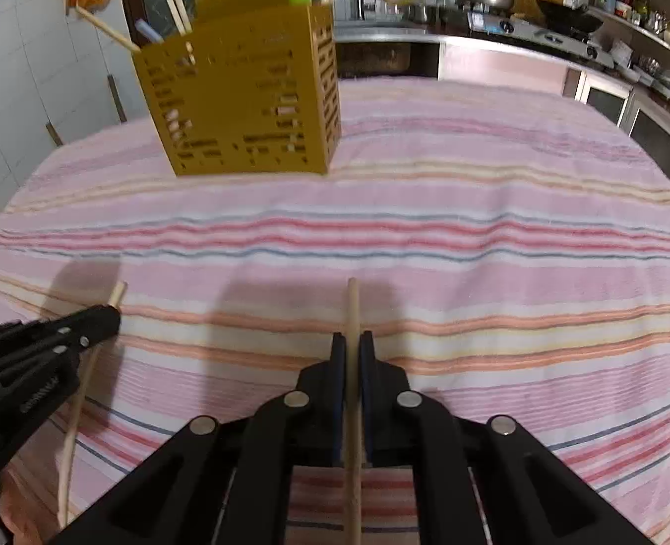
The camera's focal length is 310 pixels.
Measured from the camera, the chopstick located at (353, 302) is 5 inches away.
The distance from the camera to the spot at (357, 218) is 7 inches.
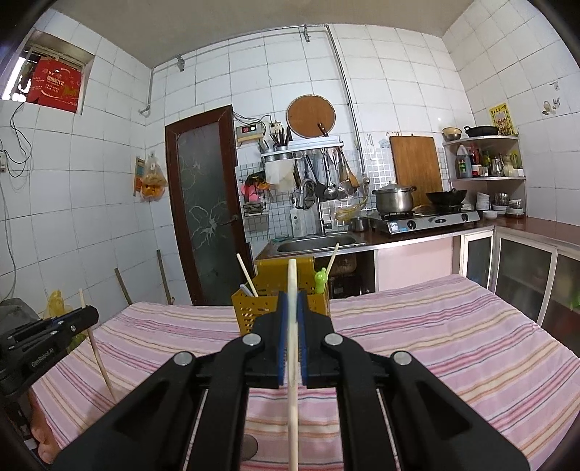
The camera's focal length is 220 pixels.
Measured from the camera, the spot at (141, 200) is 63 inches away.
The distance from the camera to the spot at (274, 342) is 3 inches.
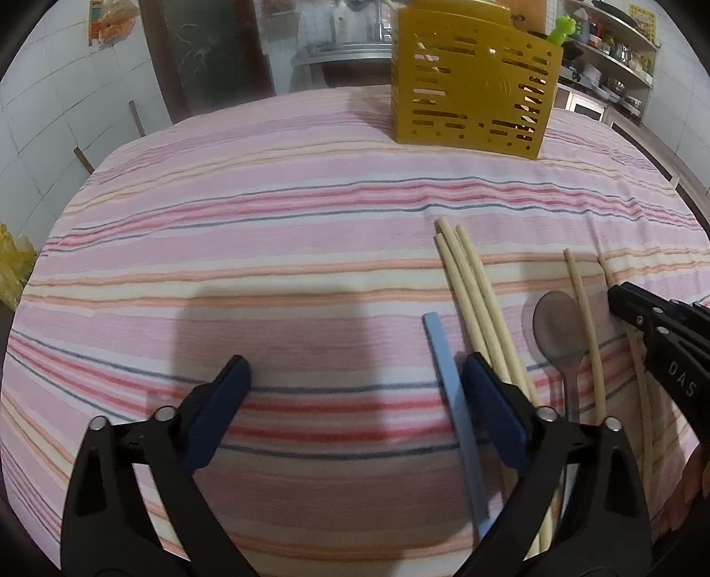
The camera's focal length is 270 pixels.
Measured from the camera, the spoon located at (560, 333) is 4 inches away.
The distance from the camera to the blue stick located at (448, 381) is 4 inches.
